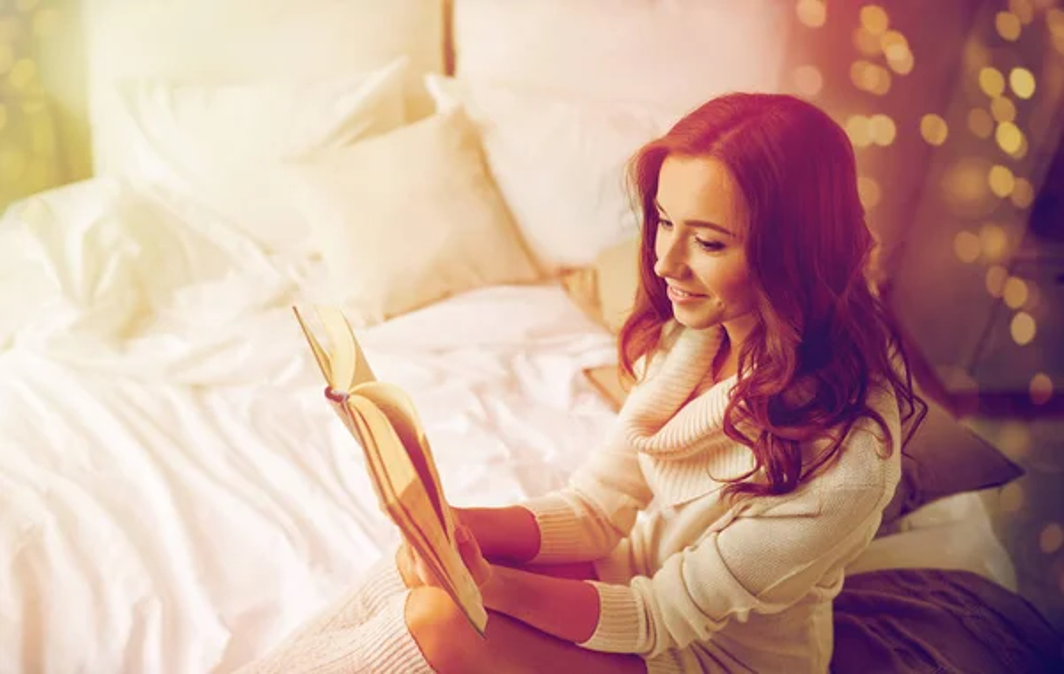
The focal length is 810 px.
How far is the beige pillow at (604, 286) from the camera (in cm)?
157.8
